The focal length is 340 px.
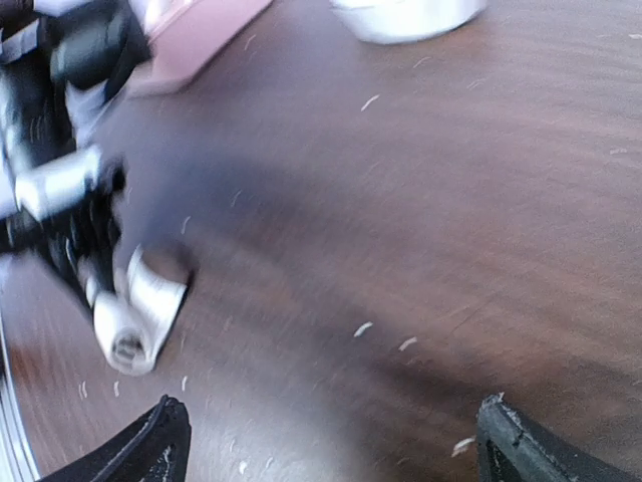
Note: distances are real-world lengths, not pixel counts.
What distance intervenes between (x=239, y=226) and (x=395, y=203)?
0.101m

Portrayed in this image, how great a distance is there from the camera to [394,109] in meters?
0.207

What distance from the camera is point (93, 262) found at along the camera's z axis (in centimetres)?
18.4

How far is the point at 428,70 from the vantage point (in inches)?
8.40

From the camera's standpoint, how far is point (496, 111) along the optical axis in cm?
17.3

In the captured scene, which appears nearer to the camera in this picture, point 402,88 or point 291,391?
point 291,391

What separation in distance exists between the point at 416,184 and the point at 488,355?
3.69 inches

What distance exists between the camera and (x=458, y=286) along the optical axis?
0.455 feet

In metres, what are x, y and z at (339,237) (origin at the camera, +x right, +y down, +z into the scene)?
(0.007, -0.001, 0.177)

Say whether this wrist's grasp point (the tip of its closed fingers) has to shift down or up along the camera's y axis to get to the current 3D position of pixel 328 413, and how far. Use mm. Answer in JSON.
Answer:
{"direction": "down", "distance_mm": 21}

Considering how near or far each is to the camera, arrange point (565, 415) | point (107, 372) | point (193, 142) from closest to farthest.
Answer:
point (565, 415) → point (107, 372) → point (193, 142)

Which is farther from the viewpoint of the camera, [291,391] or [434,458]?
[291,391]

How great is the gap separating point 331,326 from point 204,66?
39.5 centimetres

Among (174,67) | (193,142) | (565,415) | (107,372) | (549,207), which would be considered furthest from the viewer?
(174,67)

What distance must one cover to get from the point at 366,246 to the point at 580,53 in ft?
0.674

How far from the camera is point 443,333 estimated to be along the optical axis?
132mm

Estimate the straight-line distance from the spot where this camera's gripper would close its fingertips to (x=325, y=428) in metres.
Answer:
0.049

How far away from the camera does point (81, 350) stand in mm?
233

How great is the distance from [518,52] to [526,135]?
0.085m

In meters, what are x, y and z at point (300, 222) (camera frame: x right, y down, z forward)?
(-0.014, -0.009, 0.194)

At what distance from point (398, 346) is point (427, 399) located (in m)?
0.026

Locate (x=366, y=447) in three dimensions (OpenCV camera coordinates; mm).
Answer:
(17, 86, 122)

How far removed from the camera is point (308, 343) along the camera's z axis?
156 mm

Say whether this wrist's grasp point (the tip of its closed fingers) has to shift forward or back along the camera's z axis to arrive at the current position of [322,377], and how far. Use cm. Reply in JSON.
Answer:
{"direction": "forward", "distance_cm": 5.3}

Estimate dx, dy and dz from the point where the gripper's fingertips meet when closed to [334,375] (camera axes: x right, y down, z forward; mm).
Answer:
(2, 6, 51)

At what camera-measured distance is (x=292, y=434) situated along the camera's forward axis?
0.448 feet
